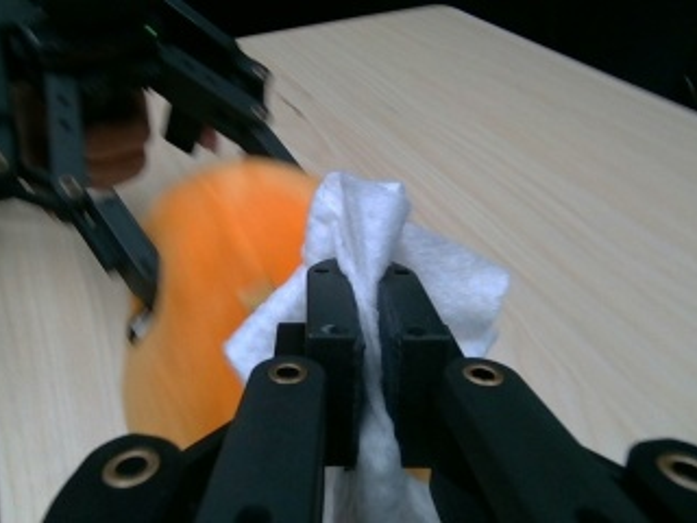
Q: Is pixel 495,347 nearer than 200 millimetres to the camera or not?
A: Nope
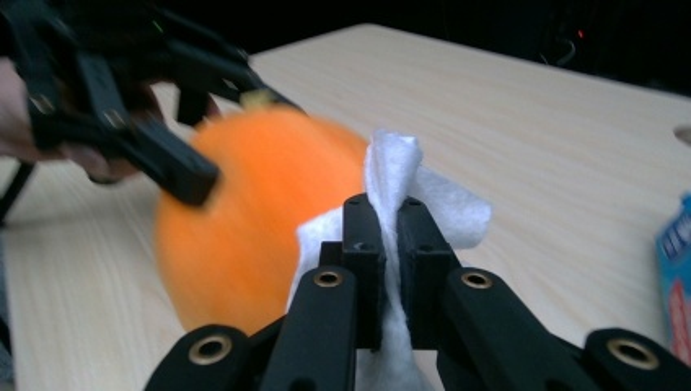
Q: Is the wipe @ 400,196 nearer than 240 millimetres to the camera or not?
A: Yep
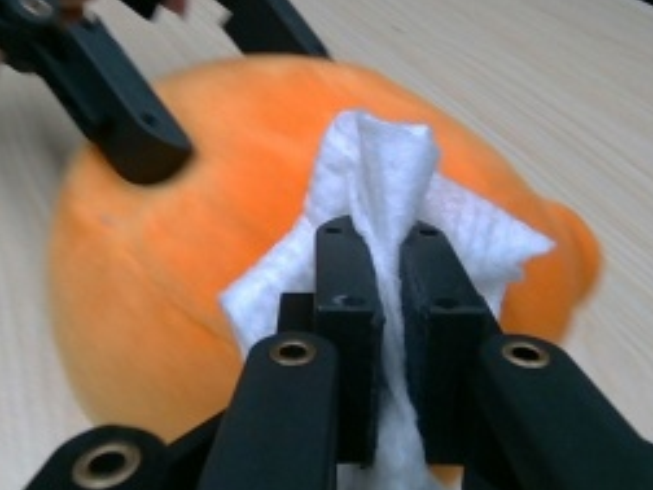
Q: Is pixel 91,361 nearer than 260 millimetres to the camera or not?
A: Yep
